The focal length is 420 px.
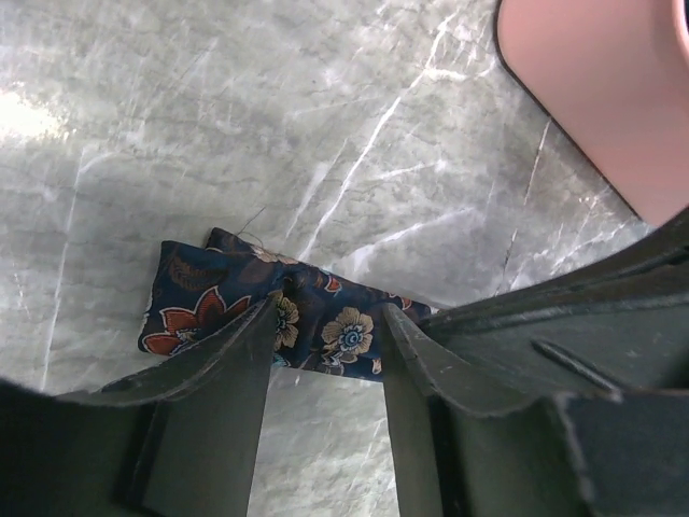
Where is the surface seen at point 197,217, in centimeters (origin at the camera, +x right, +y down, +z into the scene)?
(-5.0, -1.5, 14.5)

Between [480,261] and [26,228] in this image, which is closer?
[26,228]

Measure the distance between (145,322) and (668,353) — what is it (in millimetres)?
155

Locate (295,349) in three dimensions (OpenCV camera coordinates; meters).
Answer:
(-0.019, 0.034, 0.165)

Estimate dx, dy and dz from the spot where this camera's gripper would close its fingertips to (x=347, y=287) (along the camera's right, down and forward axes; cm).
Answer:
(0.8, -0.7, 2.9)

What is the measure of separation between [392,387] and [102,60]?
125 mm

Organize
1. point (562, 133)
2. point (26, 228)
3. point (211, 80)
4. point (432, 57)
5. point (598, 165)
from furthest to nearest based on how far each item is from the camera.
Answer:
1. point (598, 165)
2. point (562, 133)
3. point (432, 57)
4. point (211, 80)
5. point (26, 228)

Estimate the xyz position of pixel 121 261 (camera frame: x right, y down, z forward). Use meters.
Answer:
(-0.071, 0.000, 0.133)

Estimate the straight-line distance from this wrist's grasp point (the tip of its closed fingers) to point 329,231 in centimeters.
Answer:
4.3

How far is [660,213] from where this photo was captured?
339 millimetres

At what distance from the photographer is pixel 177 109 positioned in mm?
136

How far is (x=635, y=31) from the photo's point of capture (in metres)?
0.169

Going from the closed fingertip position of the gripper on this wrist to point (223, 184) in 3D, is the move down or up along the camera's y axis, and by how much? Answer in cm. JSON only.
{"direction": "up", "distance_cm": 4.5}

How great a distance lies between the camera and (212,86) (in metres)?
0.141

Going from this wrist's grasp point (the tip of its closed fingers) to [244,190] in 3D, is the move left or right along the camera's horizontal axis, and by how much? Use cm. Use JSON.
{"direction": "left", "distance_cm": 3.0}

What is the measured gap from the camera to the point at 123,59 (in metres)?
0.125

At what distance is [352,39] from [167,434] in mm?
162

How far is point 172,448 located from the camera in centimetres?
6.3

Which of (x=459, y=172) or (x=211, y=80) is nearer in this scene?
(x=211, y=80)

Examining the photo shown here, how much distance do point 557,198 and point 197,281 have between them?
25.0 cm

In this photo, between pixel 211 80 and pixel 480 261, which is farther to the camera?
pixel 480 261

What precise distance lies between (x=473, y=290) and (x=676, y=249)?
127 mm

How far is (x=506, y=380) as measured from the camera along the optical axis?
0.122 metres

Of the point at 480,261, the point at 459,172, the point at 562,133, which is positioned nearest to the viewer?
the point at 459,172

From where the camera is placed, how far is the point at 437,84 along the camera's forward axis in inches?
7.98

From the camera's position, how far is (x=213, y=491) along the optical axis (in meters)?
0.083

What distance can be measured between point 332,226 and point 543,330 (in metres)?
0.093
